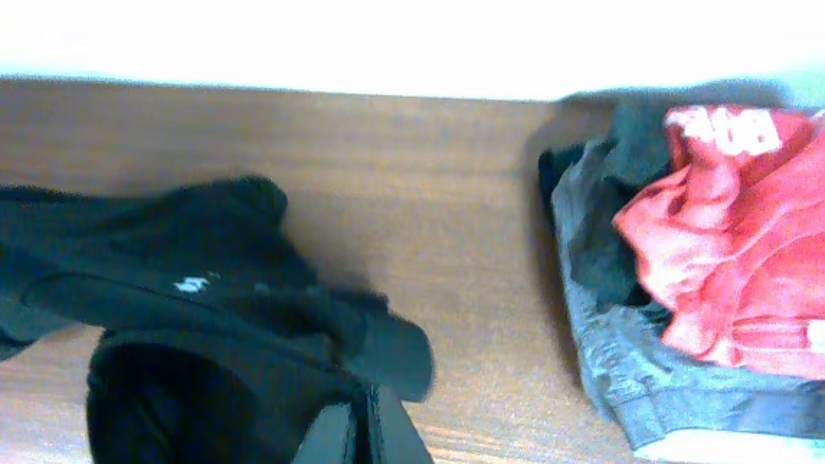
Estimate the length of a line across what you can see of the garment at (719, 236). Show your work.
True span ≈ 22.4 cm
Opposite edges: (719, 107), (719, 363)
Apparent span = 363 − 107 = 256 px
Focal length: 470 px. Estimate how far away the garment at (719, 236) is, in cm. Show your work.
Depth = focal length × true span ÷ apparent span = 470 × 22.4 ÷ 256 = 41.1 cm
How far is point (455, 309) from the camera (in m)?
0.50
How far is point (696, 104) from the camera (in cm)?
55.2
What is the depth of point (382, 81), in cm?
59.2
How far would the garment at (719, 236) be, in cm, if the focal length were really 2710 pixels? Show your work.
Depth = focal length × true span ÷ apparent span = 2710 × 22.4 ÷ 256 = 237.1 cm
